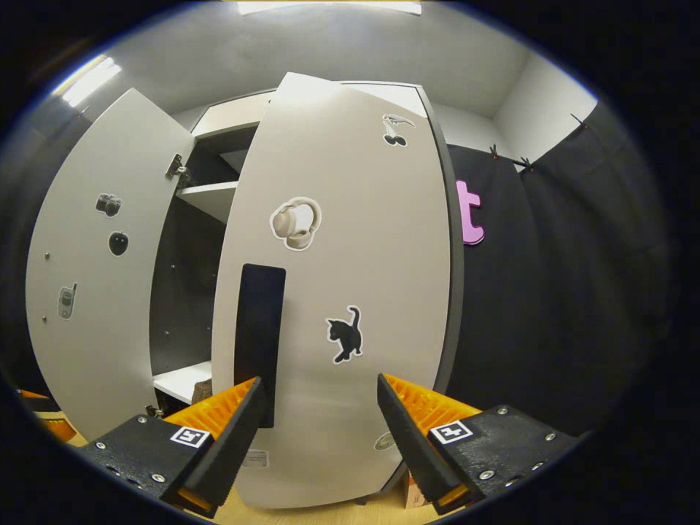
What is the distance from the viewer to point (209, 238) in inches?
20.30

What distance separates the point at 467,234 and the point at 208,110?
93.2 centimetres

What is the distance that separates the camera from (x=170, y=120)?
0.908 ft

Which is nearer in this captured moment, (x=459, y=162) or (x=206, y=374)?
(x=206, y=374)

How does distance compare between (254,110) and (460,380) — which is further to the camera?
(460,380)

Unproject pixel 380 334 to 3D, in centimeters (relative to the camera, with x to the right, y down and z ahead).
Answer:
(3.5, 8.9, 24.4)

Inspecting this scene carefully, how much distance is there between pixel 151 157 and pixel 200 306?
42.5cm

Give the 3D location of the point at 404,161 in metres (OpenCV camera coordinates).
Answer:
(0.080, -0.159, 0.293)

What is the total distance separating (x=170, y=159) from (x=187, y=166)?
0.178 ft

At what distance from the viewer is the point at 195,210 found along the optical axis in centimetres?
44.4

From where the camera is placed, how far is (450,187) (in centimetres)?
29.3

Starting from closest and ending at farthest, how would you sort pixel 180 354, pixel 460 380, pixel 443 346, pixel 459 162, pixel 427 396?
pixel 427 396 → pixel 443 346 → pixel 180 354 → pixel 460 380 → pixel 459 162

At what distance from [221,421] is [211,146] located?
0.598 meters

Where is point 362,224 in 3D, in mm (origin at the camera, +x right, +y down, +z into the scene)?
(14, -49, 261)

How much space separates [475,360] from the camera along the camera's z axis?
650 millimetres

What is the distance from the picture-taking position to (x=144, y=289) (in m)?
0.303

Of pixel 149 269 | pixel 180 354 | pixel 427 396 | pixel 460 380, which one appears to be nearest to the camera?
pixel 427 396

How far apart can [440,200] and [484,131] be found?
1.609 meters

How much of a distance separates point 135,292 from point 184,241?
0.184m

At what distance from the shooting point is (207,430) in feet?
0.207

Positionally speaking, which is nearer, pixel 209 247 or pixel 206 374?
pixel 206 374

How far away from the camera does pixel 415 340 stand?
9.84 inches

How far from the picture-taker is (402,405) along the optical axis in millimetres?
101
